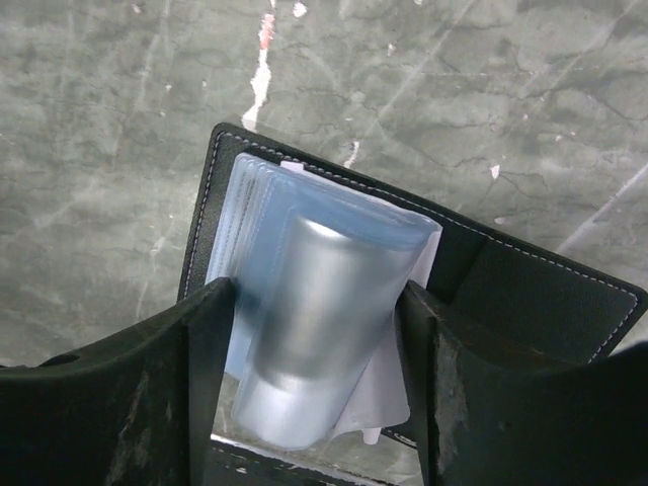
Relative to the jaws, the side-to-side position of the card holder at x=568, y=311 is 0.09 meters right.
